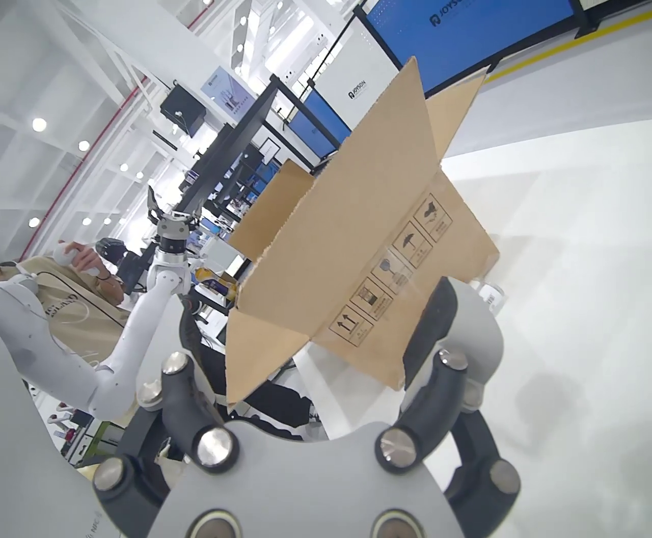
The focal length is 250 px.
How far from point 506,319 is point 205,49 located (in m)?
4.328

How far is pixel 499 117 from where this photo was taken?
1.525 m

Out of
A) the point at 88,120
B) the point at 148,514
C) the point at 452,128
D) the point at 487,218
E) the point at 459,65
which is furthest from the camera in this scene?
the point at 88,120

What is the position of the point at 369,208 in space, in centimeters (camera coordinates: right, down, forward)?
(5.0, -5.8, 23.2)

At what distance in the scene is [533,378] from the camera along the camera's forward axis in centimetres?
22.7

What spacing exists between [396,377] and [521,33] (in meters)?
2.616

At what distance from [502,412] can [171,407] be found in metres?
0.296

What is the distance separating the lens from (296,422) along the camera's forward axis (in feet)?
3.257

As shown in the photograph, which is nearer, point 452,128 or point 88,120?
point 452,128

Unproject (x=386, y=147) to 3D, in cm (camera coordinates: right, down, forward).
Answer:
(6.1, -10.6, 20.8)

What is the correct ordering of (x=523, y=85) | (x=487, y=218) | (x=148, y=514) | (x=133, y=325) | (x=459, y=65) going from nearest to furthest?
(x=148, y=514)
(x=487, y=218)
(x=133, y=325)
(x=523, y=85)
(x=459, y=65)

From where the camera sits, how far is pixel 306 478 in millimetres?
51

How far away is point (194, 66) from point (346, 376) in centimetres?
415.5

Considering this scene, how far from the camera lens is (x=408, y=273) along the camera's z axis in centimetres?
29.2

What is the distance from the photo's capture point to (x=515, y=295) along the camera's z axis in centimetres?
28.2

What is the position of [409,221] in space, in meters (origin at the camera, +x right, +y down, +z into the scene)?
(0.101, -0.051, 0.264)

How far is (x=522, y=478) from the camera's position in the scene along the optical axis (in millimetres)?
192

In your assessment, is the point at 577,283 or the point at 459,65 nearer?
the point at 577,283

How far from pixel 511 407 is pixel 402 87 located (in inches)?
12.04

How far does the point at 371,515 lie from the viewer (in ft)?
0.150

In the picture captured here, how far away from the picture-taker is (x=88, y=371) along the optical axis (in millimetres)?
494

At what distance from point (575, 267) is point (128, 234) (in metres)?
6.190
